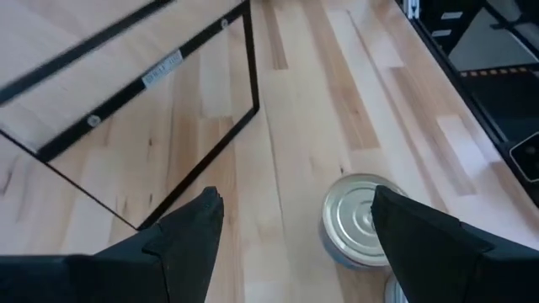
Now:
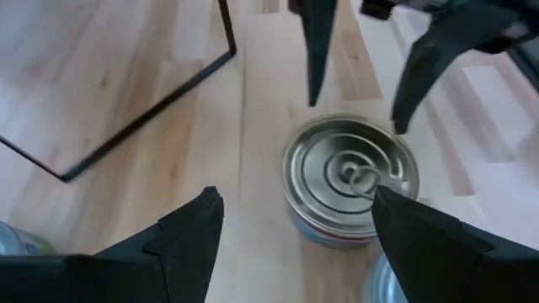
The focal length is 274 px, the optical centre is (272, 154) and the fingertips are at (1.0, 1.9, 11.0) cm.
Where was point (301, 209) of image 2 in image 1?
[339, 245]
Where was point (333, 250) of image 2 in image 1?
[361, 272]
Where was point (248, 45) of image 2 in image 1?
[267, 102]
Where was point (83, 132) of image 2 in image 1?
[145, 188]
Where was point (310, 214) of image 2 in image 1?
[345, 248]
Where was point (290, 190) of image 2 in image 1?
[330, 230]
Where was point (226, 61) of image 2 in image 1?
[252, 117]
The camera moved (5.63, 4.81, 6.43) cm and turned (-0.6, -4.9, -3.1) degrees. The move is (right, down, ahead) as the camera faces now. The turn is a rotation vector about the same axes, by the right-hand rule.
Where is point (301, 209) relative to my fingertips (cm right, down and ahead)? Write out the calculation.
Match in image 1: (339, 245)
Lens distortion: small
With the camera's turn undone = (339, 245) rotated by (0.6, 4.9, 3.1) degrees = (359, 248)
Parallax in x = 359 - 301 = 58 px
Pixels from centre = 359 - 272 = 87 px
Depth = (focal length * move right - pixels from centre * move ahead) / parallax = (274 * 5.63 - 87 * 6.43) / 58 = (1542.62 - 559.41) / 58 = 983.21 / 58 = 17.0 cm
Right of the camera ≈ 1.9 cm
Down from the camera ≈ 3.5 cm
From the fingertips = (right, down, depth) - fingertips = (1.9, 3.5, 17.0) - (1.0, 1.9, 11.0) = (0.9, 1.6, 6.0) cm
Would closing now pinch that exact spot? no
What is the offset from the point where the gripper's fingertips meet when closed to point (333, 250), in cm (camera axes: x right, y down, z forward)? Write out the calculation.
Match in image 1: (361, 272)
Lens distortion: small
With the camera's turn undone = (361, 272) rotated by (0.6, 4.9, 3.1) degrees = (380, 278)
Parallax in x = 380 - 333 = 47 px
Pixels from centre = 380 - 272 = 108 px
Depth = (focal length * move right - pixels from centre * move ahead) / parallax = (274 * 5.63 - 108 * 6.43) / 47 = (1542.62 - 694.44) / 47 = 848.18 / 47 = 18.0 cm
Right of the camera = (x - centre x) * depth / focal length = (333 - 272) * 18.0 / 274 = 4.0 cm
Down from the camera = (y - centre y) * depth / focal length = (250 - 154) * 18.0 / 274 = 6.3 cm
From the fingertips = (right, down, depth) - fingertips = (4.0, 6.3, 18.0) - (1.0, 1.9, 11.0) = (3.0, 4.4, 7.0) cm
Would closing now pinch that exact spot? no
